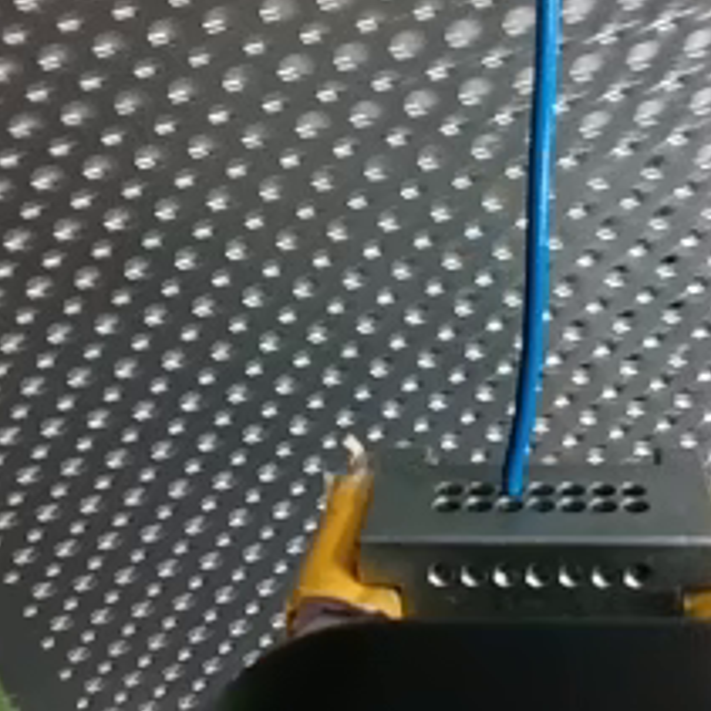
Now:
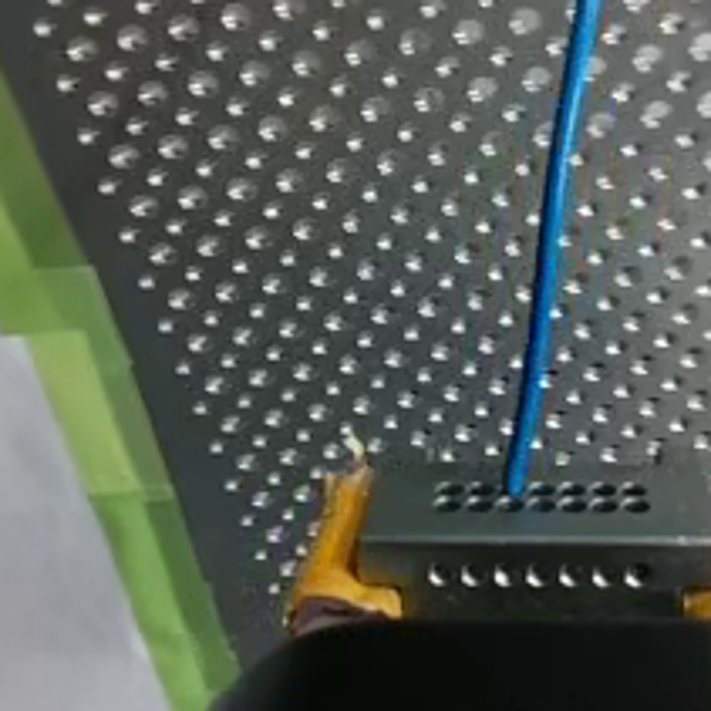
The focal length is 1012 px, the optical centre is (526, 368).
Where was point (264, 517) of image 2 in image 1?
[34, 571]
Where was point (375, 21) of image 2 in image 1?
[80, 85]
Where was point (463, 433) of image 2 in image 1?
[226, 480]
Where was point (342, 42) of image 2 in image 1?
[48, 105]
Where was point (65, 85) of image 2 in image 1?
out of view
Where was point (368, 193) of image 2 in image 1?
[98, 251]
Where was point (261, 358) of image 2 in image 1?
[8, 416]
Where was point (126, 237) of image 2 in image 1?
out of view
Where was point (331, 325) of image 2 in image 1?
[77, 381]
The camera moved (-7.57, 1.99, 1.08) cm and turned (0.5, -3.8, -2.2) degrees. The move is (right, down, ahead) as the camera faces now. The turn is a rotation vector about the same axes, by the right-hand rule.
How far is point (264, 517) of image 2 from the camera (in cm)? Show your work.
Match in image 1: (34, 571)
Lens distortion: small
With the camera's turn undone = (34, 571) rotated by (-0.5, 3.8, 2.2) degrees = (106, 557)
Shift in x = 106 - 264 = -158 px
Pixels from centre = 106 - 526 = -420 px
Depth = (focal length * move right - pixels from centre * move ahead) / shift = (1012 * (-7.57) - (-420) * 1.08) / (-158) = (-7660.84 - (-453.6)) / (-158) = -7207.24 / (-158) = 45.6 cm
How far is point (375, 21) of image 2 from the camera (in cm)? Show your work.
Match in image 1: (80, 85)
Lens distortion: small
With the camera's turn undone = (80, 85) rotated by (-0.5, 3.8, 2.2) degrees = (170, 87)
Shift in x = 170 - 375 = -205 px
Pixels from centre = 170 - 526 = -356 px
Depth = (focal length * move right - pixels from centre * move ahead) / shift = (1012 * (-7.57) - (-356) * 1.08) / (-205) = (-7660.84 - (-384.48)) / (-205) = -7276.36 / (-205) = 35.5 cm
